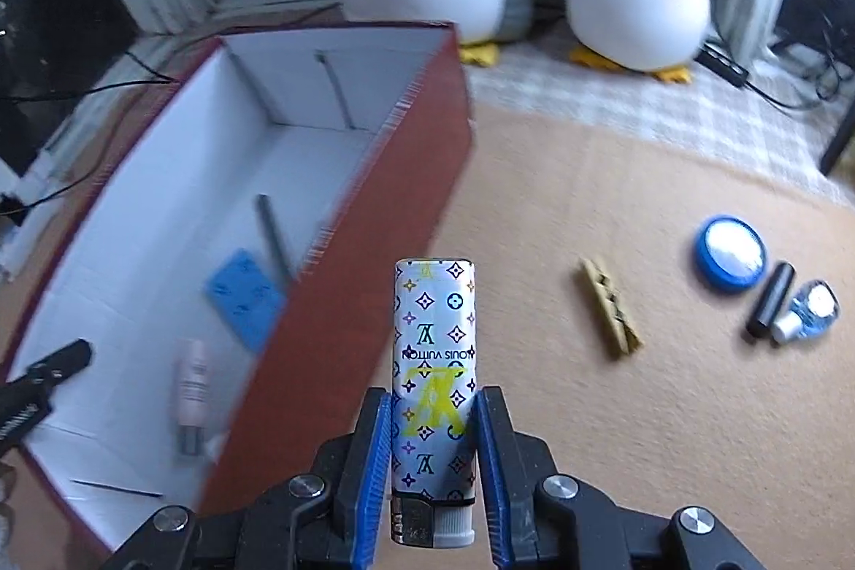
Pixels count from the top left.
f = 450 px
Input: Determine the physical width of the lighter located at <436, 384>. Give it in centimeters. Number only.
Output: 2.0
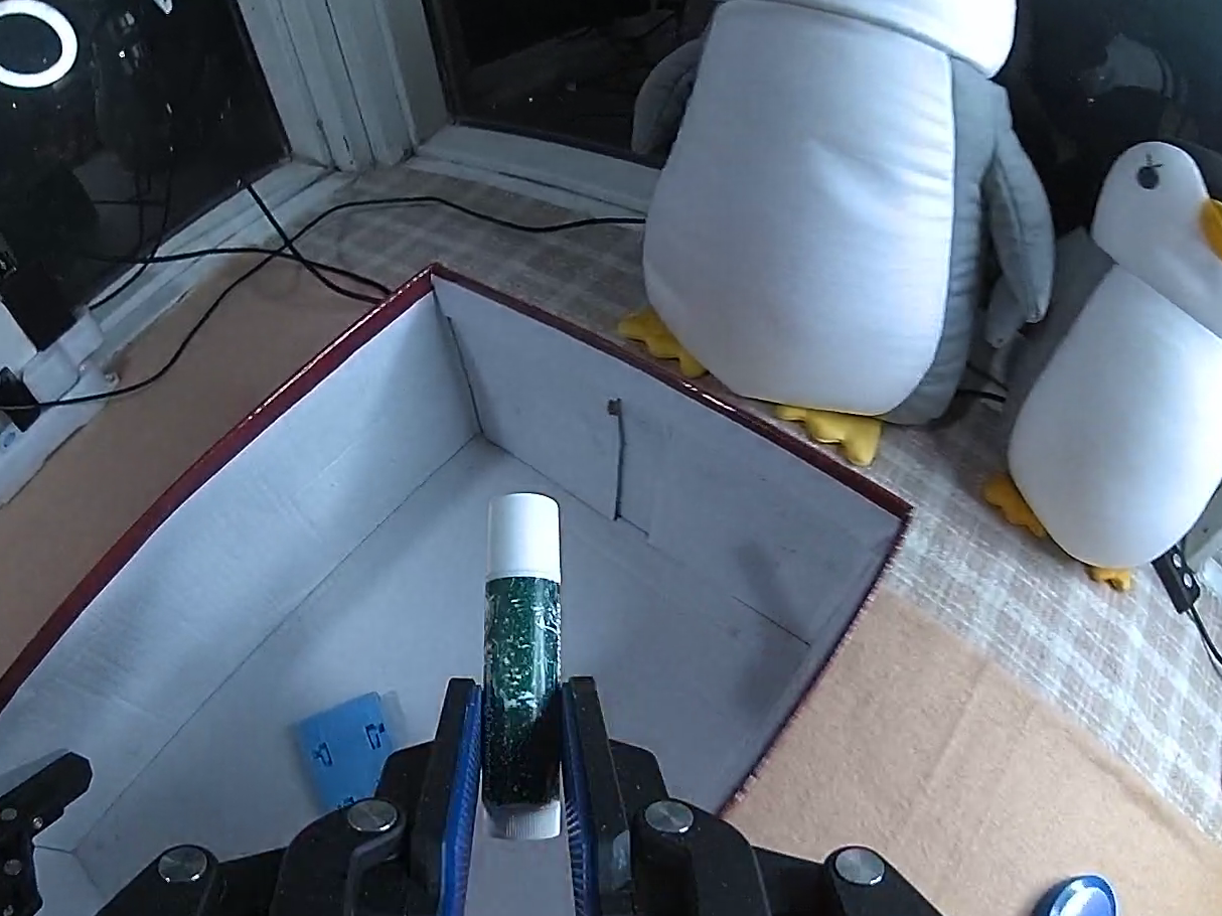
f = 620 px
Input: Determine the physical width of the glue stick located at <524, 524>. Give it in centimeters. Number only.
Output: 1.5
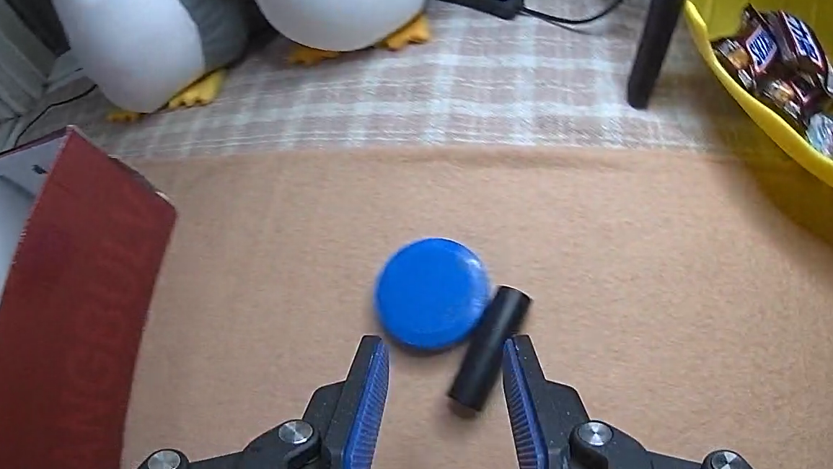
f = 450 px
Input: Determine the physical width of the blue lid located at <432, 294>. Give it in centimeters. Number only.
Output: 4.8
